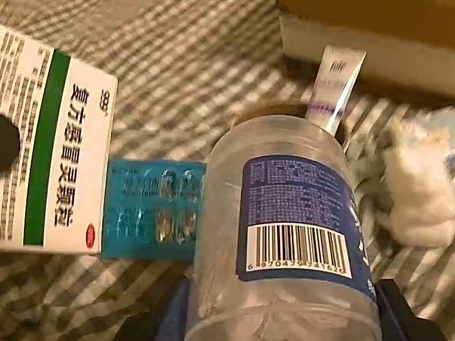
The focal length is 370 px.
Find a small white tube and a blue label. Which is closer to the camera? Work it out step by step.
Small white tube: at (334, 86), depth ≈ 26.7 cm
Blue label: at (283, 253), depth ≈ 9.2 cm
Compare the depths: 9.2 < 26.7
Closer: blue label
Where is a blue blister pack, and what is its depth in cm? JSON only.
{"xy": [152, 205], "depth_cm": 22.3}
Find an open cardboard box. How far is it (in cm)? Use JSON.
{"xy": [409, 9], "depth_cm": 24.3}
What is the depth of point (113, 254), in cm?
20.9
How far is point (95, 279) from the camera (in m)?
0.221
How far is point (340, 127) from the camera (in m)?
0.266
